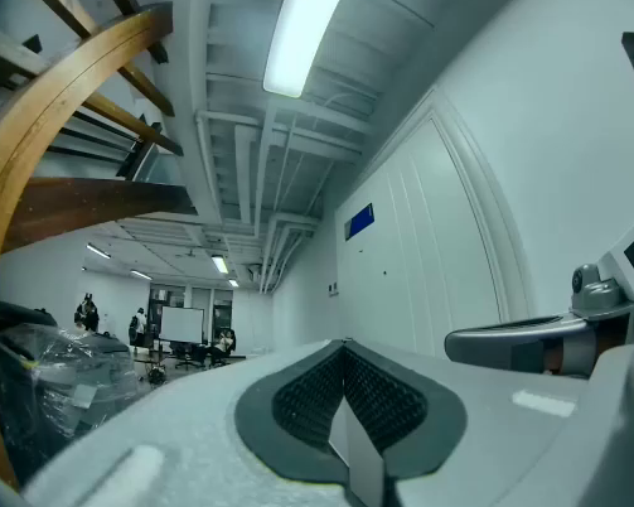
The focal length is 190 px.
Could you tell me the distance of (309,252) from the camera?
2.184 meters

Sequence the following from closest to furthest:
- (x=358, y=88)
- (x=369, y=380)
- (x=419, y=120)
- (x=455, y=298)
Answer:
(x=369, y=380)
(x=455, y=298)
(x=419, y=120)
(x=358, y=88)

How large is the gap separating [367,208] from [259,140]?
0.793 meters

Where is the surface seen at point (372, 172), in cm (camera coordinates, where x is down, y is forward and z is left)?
(-46.0, 98.4, -30.6)

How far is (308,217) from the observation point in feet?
6.154

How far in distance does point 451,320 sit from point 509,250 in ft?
0.899

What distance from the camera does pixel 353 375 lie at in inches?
3.57

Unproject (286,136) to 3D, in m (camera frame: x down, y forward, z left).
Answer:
(-0.705, 1.042, 0.195)

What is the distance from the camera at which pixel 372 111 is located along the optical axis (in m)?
1.056

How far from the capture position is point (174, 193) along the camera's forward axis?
1286mm

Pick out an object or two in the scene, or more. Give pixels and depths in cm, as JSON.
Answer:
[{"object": "hall", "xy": [179, 336], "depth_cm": 382.6}]

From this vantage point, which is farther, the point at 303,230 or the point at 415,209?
the point at 303,230

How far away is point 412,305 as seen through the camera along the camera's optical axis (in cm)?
64.7

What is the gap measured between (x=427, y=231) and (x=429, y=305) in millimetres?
267

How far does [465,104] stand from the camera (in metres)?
0.428

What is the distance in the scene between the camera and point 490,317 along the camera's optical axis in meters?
0.374

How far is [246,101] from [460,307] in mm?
1537

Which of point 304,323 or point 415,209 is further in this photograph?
point 304,323
